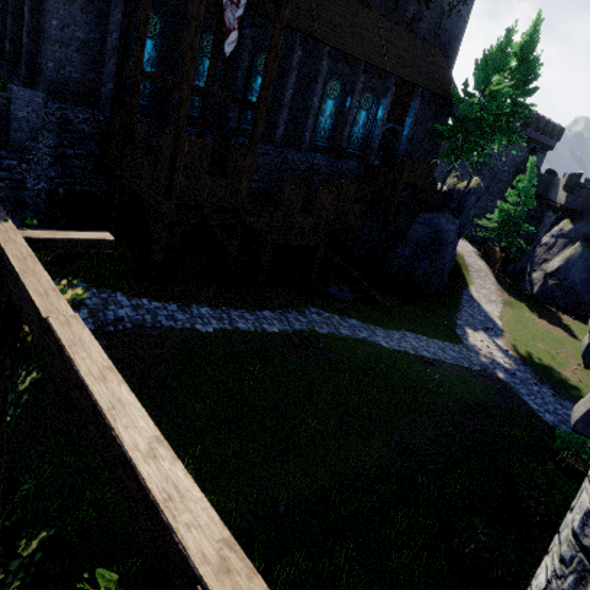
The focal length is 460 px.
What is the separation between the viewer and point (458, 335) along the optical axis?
1097 inches

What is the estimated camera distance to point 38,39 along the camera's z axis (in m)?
19.0

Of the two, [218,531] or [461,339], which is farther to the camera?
[461,339]

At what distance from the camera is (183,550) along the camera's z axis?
2.45 meters

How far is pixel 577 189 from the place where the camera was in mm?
42464

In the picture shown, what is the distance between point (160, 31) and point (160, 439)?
69.7 feet

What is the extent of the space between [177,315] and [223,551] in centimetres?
1364

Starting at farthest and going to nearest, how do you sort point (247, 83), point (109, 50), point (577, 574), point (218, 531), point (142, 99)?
1. point (247, 83)
2. point (142, 99)
3. point (109, 50)
4. point (577, 574)
5. point (218, 531)

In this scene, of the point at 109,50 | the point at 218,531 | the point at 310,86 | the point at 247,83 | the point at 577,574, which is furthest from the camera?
the point at 310,86

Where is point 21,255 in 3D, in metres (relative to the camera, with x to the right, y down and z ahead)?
(-2.84, -0.43, 5.13)

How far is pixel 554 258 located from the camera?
4097 centimetres

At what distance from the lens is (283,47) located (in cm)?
2335

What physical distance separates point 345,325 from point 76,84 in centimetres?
1498

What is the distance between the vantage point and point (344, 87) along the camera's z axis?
26791mm

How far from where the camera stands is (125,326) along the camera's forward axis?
1428 centimetres

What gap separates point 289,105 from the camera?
968 inches

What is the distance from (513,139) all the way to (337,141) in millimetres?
15367

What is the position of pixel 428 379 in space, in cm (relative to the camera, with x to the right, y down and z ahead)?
(591, 363, 2007)

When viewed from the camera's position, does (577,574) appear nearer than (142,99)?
Yes

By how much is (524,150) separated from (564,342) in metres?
35.1

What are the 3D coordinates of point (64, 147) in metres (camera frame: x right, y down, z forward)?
(-8.98, -5.90, 18.88)

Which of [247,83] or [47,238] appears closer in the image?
[47,238]

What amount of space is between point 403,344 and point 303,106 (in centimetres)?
1431
